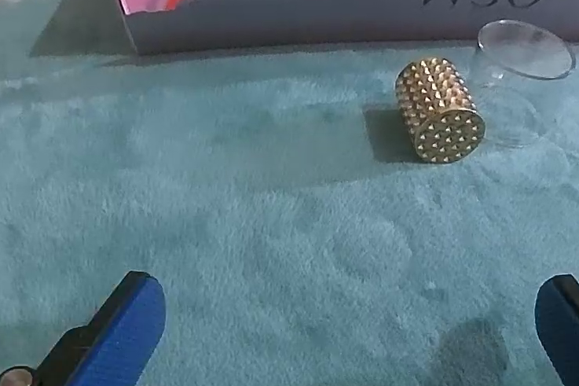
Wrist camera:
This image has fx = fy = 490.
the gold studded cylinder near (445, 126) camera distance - 0.157 meters
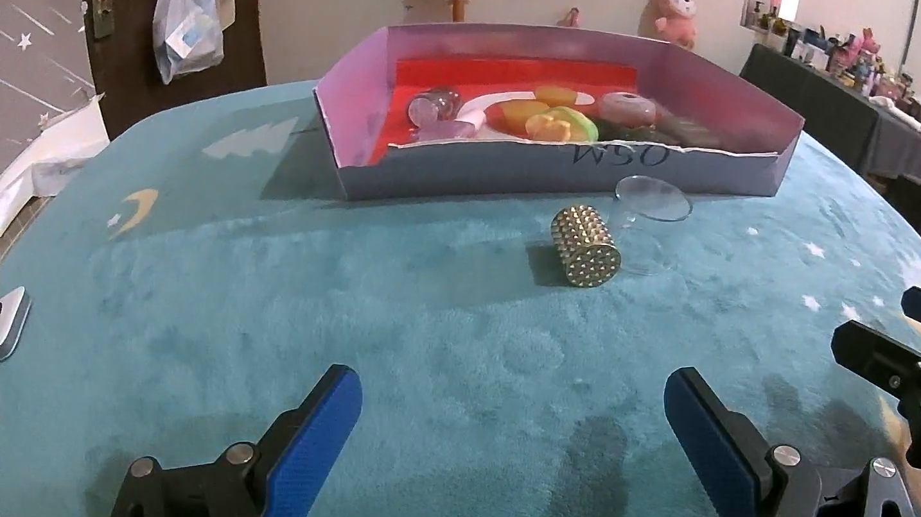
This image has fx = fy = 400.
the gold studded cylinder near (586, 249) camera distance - 0.162 meters
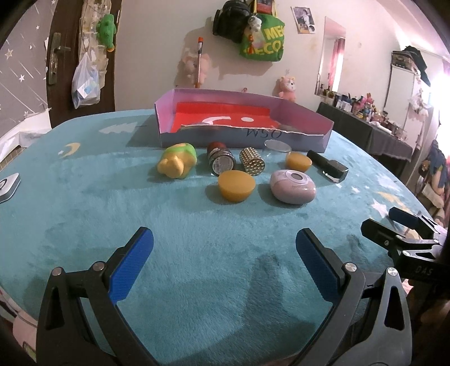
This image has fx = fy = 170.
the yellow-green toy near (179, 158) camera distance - 0.173 meters
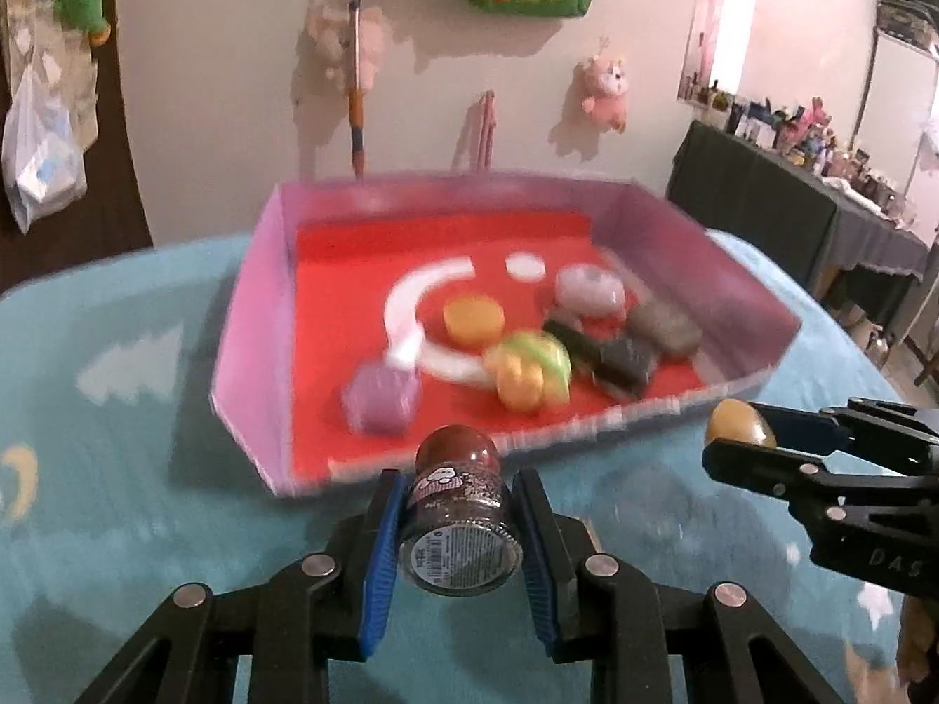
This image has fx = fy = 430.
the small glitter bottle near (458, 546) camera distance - 0.093 meters
